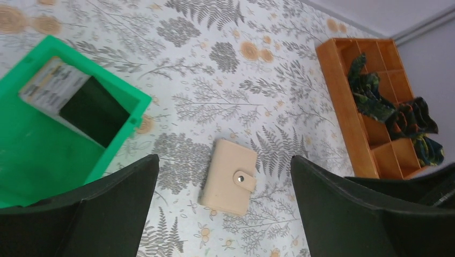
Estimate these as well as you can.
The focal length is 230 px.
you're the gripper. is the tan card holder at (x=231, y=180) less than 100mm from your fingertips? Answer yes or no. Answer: no
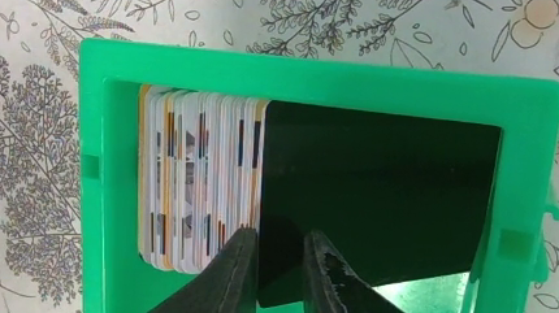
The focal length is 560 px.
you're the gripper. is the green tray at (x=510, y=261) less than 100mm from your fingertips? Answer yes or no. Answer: yes
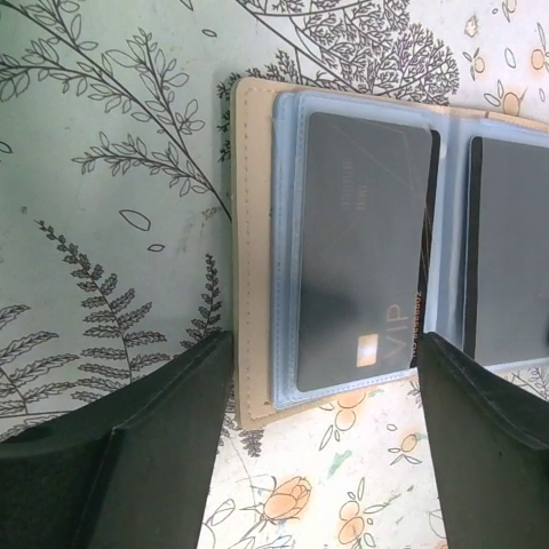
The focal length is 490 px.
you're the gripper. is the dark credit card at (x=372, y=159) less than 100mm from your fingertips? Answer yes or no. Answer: yes
